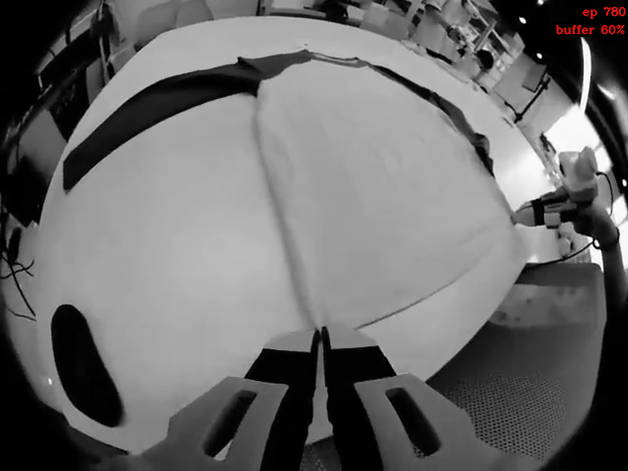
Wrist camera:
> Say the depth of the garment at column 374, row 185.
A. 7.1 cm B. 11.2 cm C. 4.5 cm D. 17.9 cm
D. 17.9 cm
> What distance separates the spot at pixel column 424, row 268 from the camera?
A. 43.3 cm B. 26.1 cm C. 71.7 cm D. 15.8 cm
D. 15.8 cm
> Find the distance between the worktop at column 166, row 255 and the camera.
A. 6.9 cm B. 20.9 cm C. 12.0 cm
C. 12.0 cm
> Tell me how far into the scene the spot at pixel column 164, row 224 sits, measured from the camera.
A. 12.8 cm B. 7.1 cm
A. 12.8 cm
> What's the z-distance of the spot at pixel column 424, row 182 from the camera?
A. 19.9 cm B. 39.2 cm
A. 19.9 cm
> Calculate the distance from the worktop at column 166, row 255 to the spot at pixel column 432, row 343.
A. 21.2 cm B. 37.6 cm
A. 21.2 cm
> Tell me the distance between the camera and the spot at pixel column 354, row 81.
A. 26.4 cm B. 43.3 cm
A. 26.4 cm
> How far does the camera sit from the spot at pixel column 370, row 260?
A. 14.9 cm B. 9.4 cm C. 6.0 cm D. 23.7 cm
A. 14.9 cm
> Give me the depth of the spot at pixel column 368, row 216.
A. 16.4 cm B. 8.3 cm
A. 16.4 cm
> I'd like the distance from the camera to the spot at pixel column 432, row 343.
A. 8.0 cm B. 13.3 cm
B. 13.3 cm
